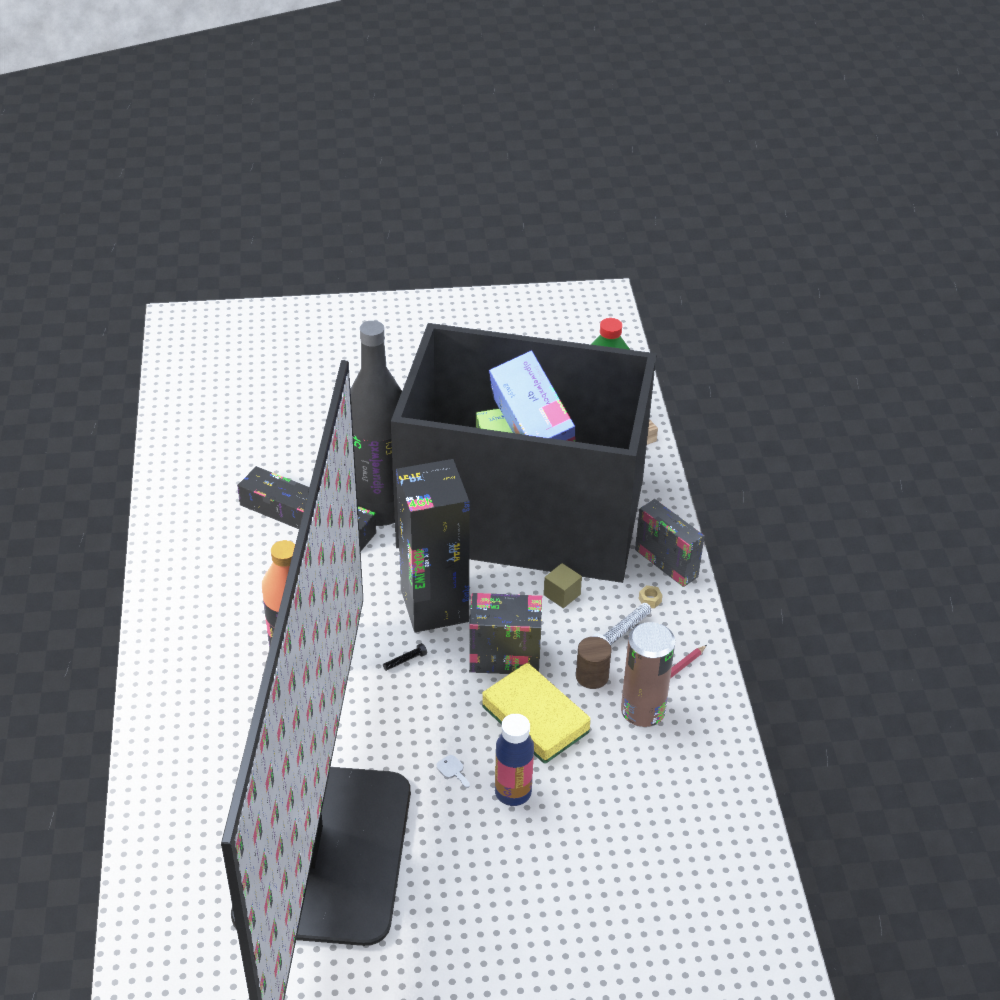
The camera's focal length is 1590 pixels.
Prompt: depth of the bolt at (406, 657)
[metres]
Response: It's roughly 1.94m from the lens.

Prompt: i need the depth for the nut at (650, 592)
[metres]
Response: The depth is 2.03m.

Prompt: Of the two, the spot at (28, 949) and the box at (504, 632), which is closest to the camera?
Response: Pretty sure it's the box at (504, 632).

